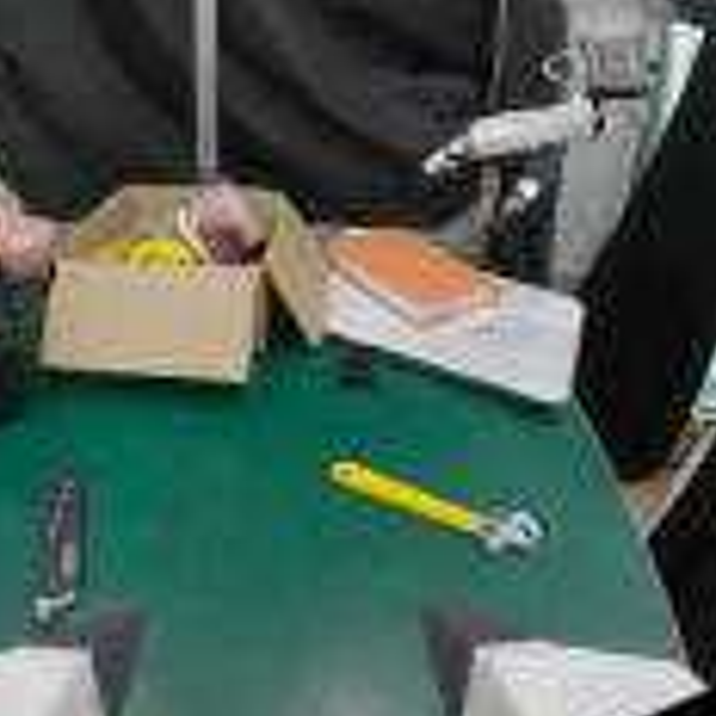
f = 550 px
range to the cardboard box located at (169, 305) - 54.1 cm
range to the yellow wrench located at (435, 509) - 46.5 cm
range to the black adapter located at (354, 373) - 60.7 cm
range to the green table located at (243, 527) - 43.9 cm
